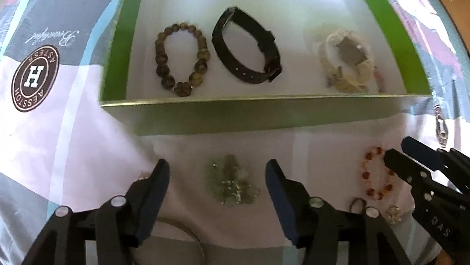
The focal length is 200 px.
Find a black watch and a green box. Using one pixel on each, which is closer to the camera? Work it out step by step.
Black watch: at (264, 39), depth ≈ 17.4 cm
Green box: at (173, 115), depth ≈ 10.4 cm
Comparison: 10.4 < 17.4
Closer: green box
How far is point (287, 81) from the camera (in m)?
0.18
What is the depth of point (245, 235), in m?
0.14
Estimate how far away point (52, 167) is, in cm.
13.3
